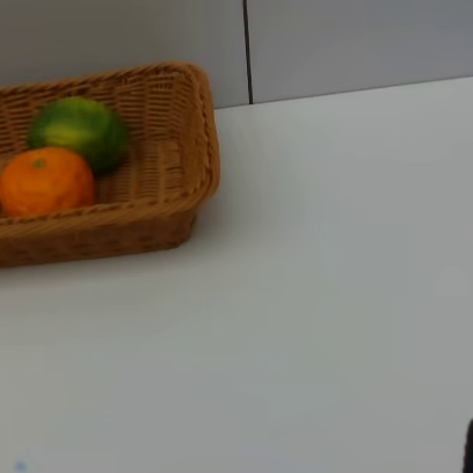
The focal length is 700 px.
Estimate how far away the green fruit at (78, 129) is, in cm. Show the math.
Real size ≈ 7.7 cm
Edges: (38, 115), (127, 148)
Apparent size = √((127 - 38)² + (148 - 115)²) = 95 px
Depth = focal length · real size / apparent size = 700 · 7.7 / 95 = 56.7 cm
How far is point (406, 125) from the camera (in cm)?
61.8
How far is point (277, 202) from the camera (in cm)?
57.2
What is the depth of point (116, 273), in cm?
54.0
